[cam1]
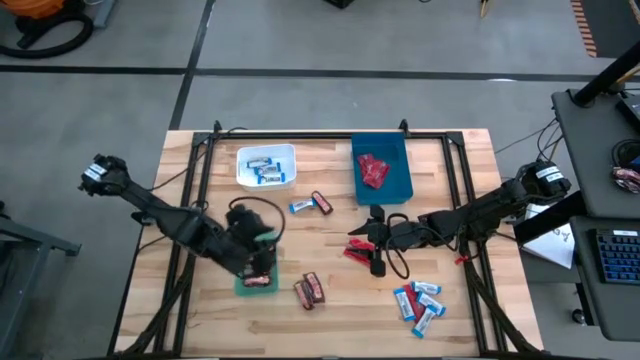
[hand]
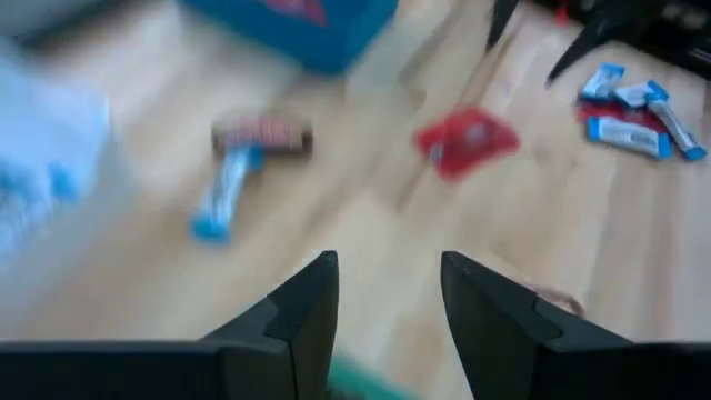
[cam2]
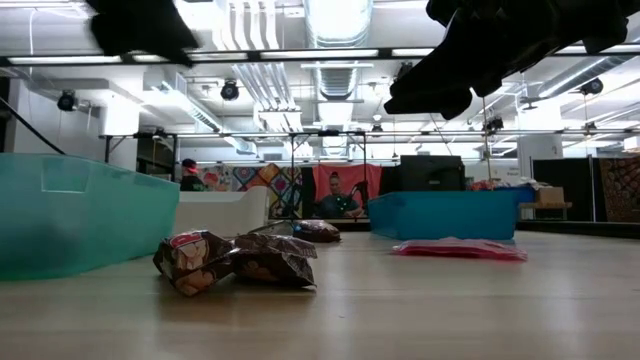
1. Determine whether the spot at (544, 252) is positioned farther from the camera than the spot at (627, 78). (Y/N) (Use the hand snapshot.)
N
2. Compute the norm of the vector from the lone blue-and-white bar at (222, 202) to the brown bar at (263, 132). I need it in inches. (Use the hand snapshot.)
2.9
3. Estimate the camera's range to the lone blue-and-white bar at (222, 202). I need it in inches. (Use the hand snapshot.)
11.6
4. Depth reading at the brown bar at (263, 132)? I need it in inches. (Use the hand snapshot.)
12.8
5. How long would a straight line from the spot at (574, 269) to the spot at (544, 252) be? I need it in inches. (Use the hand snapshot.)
1.2
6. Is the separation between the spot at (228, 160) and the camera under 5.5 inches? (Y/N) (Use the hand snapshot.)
N
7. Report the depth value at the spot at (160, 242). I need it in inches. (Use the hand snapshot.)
11.4
